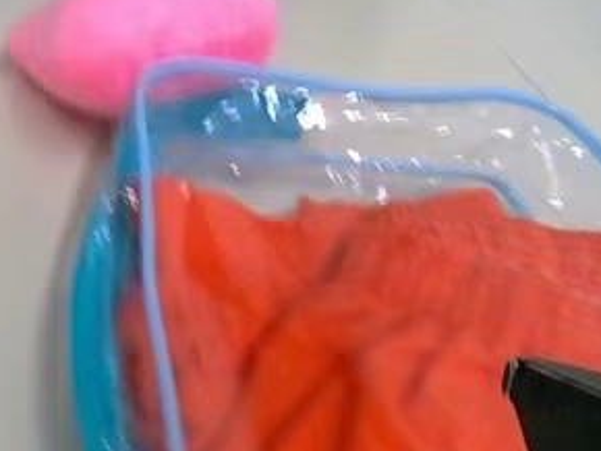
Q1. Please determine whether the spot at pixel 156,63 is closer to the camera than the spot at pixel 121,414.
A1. no

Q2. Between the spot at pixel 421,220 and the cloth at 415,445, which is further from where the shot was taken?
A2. the spot at pixel 421,220

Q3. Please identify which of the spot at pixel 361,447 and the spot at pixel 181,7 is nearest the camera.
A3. the spot at pixel 361,447

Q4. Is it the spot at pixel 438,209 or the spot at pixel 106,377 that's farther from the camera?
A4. the spot at pixel 438,209

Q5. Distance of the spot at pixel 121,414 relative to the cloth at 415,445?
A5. around 0.077 metres

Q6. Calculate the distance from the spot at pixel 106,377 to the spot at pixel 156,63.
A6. around 0.119 metres

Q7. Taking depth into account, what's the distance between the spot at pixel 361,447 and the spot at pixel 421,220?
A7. around 0.107 metres

